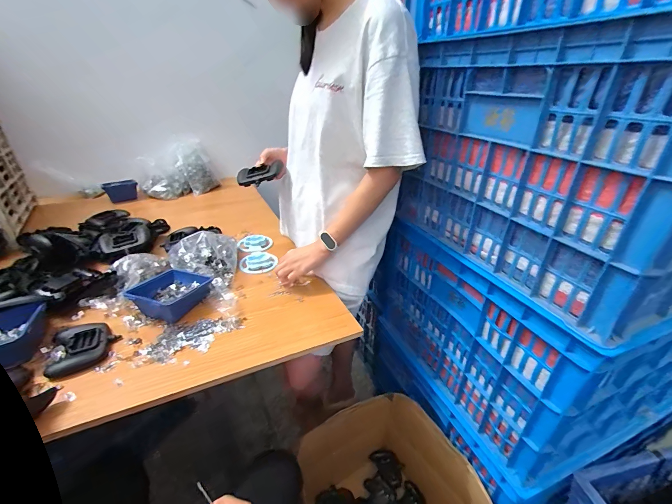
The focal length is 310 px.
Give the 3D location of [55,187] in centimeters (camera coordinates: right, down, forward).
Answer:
(-110.9, -25.4, 124.3)

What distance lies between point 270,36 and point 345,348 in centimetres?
105.7

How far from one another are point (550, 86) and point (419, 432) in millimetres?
926

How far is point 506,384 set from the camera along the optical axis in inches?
25.99

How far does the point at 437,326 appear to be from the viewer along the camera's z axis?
34.57 inches

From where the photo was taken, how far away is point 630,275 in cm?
42.4

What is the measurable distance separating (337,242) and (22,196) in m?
1.13

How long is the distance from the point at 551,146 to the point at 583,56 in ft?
0.40

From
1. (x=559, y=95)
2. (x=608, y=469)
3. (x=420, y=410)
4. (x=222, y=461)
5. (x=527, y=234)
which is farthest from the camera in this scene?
(x=222, y=461)

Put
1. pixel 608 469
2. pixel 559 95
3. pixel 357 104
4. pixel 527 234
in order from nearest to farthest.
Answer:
pixel 559 95, pixel 527 234, pixel 357 104, pixel 608 469

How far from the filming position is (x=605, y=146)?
1.398ft

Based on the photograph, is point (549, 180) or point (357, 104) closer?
point (549, 180)

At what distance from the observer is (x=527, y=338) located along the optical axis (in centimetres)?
60.5

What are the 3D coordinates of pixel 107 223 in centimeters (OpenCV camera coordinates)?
(-74.0, -9.2, 101.9)

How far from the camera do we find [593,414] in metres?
0.65

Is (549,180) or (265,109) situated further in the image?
(265,109)

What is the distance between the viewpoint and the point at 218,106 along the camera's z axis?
1281mm

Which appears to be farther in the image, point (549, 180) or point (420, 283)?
point (420, 283)

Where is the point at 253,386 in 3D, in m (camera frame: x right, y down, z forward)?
(-0.319, 0.521, 1.214)

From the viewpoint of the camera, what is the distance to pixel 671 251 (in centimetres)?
40.9

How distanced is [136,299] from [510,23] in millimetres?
842

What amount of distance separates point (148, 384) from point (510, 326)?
2.216ft

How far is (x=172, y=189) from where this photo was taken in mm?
1274
